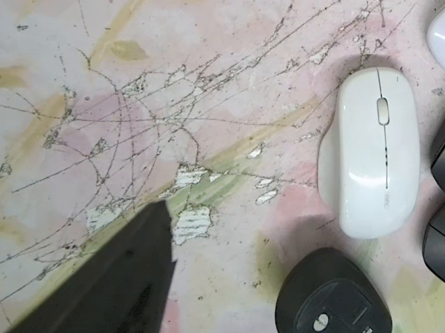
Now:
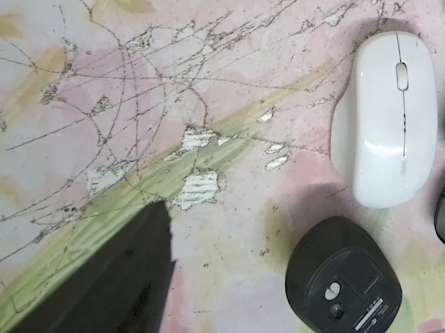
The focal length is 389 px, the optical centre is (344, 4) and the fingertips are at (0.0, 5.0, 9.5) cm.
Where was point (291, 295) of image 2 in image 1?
[281, 327]
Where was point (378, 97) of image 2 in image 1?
[360, 131]
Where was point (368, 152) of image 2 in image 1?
[354, 184]
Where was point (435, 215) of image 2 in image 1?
[423, 245]
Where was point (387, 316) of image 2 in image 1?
out of view
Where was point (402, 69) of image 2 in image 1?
[382, 104]
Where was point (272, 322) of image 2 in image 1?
out of view
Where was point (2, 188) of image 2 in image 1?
[7, 228]
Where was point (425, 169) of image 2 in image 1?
[410, 200]
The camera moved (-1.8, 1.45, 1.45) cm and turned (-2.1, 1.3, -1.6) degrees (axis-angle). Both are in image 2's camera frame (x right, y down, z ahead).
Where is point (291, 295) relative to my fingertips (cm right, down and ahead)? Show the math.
In image 1: (281, 327)
Lens distortion: small
With the camera's turn undone = (281, 327) rotated by (2.1, -1.3, 1.6) degrees = (265, 303)
Disparity in x = 265 - 291 = -26 px
Pixels from centre = 265 - 344 = -79 px
Depth = (focal length · move right - pixels from centre · move ahead) / disparity = (389 · (-1.8) - (-79) · 1.45) / (-26) = (-700.2 - (-114.55)) / (-26) = -585.65 / (-26) = 22.5 cm
Right of the camera ≈ -3.1 cm
Down from the camera ≈ 15.8 cm
From the fingertips = (right, down, depth) - fingertips = (-3.1, 15.8, 22.5) - (0.0, 5.0, 9.5) = (-3.1, 10.8, 13.0) cm
Between the fingers? no
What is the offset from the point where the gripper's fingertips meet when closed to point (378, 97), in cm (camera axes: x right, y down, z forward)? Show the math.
In image 1: (360, 131)
Lens distortion: small
With the camera's turn undone = (360, 131) rotated by (2.1, -1.3, 1.6) degrees = (348, 116)
Disparity in x = 348 - 378 = -30 px
Pixels from centre = 348 - 344 = 4 px
Depth = (focal length · move right - pixels from centre · move ahead) / disparity = (389 · (-1.8) - 4 · 1.45) / (-30) = (-700.2 - 5.8) / (-30) = -706 / (-30) = 23.5 cm
Right of the camera ≈ 2.0 cm
Down from the camera ≈ 5.3 cm
From the fingertips = (right, down, depth) - fingertips = (2.0, 5.3, 23.5) - (0.0, 5.0, 9.5) = (2.0, 0.3, 14.0) cm
Between the fingers? no
